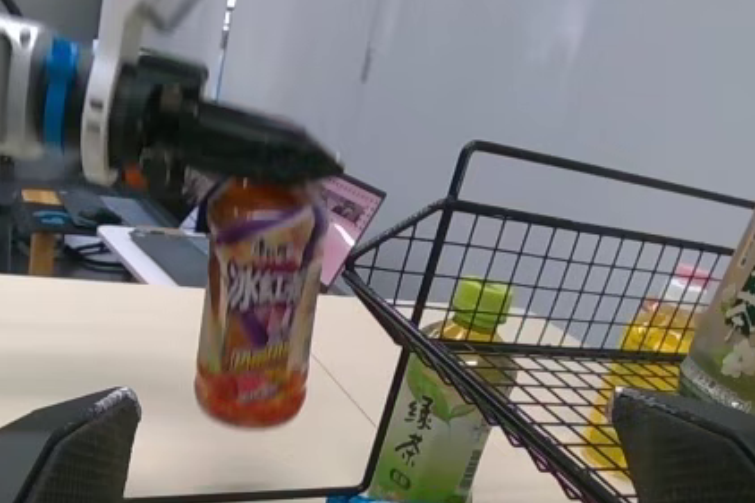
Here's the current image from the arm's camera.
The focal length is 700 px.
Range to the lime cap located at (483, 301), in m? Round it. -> About 0.37 m.
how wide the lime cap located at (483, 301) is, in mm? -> My estimate is 29 mm.
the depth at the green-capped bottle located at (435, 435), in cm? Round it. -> I'd say 38 cm.
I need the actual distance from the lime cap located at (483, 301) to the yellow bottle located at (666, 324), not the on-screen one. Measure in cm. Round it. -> Best guess: 21 cm.
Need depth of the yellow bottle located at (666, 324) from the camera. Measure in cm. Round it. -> It's about 51 cm away.
